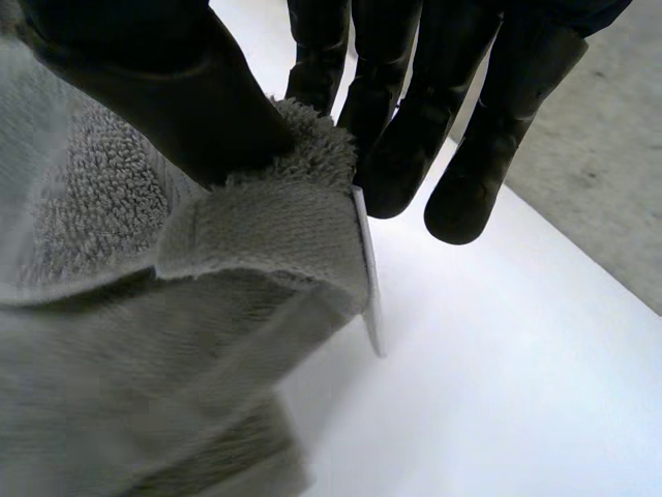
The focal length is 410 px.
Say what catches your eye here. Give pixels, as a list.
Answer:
- thin white tag (375,324)

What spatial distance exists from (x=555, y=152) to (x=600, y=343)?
0.859ft

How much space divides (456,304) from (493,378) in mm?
65

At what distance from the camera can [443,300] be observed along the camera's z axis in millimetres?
326

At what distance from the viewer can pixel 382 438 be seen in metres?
0.219

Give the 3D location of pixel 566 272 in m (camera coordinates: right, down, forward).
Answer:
(0.273, 0.032, 0.462)

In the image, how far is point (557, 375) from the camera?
321 millimetres

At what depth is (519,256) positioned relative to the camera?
440 millimetres

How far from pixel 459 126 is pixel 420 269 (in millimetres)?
331

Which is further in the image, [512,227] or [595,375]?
[512,227]

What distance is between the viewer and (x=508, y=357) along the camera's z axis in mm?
310

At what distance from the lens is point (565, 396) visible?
307 millimetres

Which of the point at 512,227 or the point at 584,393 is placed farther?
the point at 512,227

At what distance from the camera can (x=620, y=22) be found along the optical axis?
455 mm

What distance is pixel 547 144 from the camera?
21.02 inches

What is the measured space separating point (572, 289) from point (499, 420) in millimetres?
244

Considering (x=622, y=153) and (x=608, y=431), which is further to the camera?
(x=622, y=153)

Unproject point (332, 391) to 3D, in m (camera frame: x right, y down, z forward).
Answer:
(0.003, 0.084, 0.232)
